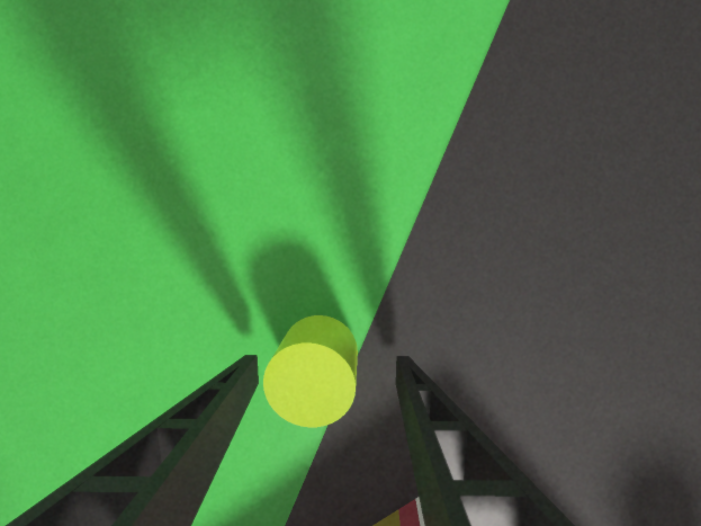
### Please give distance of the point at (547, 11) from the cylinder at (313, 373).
142 millimeters

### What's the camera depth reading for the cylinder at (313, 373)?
102 millimeters

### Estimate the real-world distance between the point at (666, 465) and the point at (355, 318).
147 millimeters

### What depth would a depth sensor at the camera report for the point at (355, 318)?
124 millimeters

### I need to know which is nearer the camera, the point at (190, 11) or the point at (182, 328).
the point at (190, 11)

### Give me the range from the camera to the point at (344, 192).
115 millimeters

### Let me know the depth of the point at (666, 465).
130 millimeters

